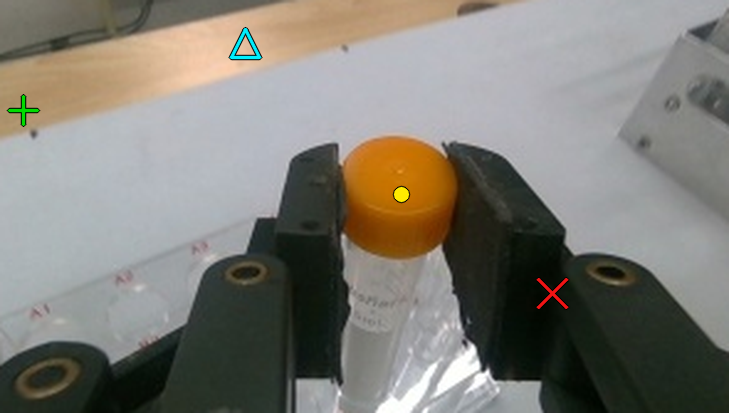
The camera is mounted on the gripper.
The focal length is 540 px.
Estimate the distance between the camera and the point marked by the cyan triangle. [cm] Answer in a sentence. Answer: The z-distance from the camera to the point marked by the cyan triangle is 39.5 cm.
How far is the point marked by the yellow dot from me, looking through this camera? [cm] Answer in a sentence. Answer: Judging by eye, the point marked by the yellow dot is 9.7 cm from the camera.
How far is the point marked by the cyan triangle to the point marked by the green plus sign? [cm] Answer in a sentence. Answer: The straight-line distance between the point marked by the cyan triangle and the point marked by the green plus sign is 15.7 cm.
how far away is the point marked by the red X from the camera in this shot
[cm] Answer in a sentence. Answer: Looking through the camera, the point marked by the red X is about 7.8 cm away.
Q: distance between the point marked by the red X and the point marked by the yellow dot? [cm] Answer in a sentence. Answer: Going straight from the point marked by the red X to the point marked by the yellow dot covers 3.1 cm.
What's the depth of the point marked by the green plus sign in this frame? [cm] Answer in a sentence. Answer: The point marked by the green plus sign appears at a camera distance of 32.7 cm.
